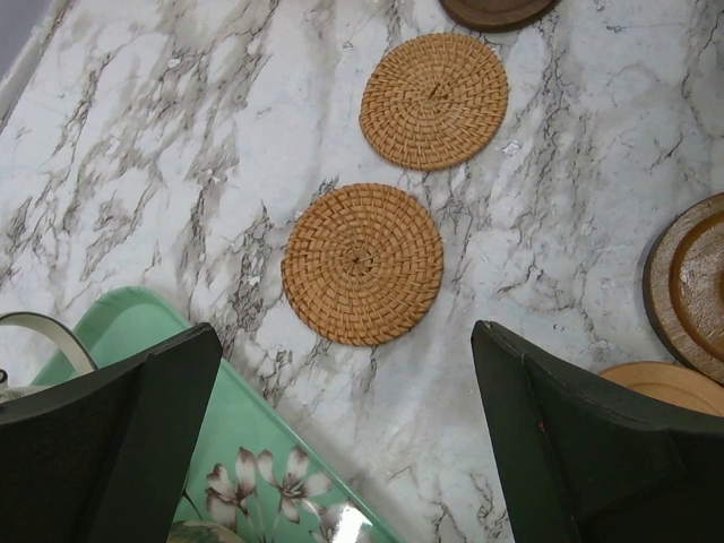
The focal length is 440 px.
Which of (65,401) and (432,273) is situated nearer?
(65,401)

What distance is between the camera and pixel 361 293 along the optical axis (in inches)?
11.13

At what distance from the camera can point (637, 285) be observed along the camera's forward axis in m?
0.248

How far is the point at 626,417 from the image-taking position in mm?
70

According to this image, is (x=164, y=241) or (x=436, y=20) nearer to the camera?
(x=436, y=20)

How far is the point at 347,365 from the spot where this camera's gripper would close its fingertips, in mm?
138

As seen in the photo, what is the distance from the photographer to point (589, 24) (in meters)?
0.281

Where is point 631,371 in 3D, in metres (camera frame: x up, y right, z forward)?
(-0.046, 0.131, 0.217)

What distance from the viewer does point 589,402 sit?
8.0 centimetres

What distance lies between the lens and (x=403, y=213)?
0.285 metres

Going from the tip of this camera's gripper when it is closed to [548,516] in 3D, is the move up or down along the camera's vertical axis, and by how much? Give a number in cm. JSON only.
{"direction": "down", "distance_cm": 3.1}

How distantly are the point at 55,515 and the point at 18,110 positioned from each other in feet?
1.532

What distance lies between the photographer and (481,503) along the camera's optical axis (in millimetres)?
249

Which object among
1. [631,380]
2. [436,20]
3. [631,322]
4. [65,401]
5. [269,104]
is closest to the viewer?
[65,401]

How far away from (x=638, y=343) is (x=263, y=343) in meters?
0.228

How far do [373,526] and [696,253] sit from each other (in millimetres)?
235

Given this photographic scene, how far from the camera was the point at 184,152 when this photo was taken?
0.345 m

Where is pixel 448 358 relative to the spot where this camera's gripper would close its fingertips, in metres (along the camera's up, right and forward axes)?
(-0.030, 0.057, 0.118)

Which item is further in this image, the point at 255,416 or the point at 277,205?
the point at 277,205

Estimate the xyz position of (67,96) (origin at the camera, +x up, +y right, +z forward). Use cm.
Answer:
(16.0, -26.5, 38.9)

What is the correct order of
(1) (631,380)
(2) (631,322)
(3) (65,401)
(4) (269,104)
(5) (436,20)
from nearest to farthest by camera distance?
(3) (65,401)
(1) (631,380)
(2) (631,322)
(5) (436,20)
(4) (269,104)

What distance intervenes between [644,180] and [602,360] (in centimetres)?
10.8

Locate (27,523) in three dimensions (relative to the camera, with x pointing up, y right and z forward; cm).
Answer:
(-3.7, -5.1, 6.7)

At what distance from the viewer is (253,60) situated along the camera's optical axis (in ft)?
1.128

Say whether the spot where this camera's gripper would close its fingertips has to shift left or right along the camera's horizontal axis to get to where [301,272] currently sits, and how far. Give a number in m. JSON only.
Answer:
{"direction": "left", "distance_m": 0.036}

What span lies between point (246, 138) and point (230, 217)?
62 mm

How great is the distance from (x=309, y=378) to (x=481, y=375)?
0.166 metres
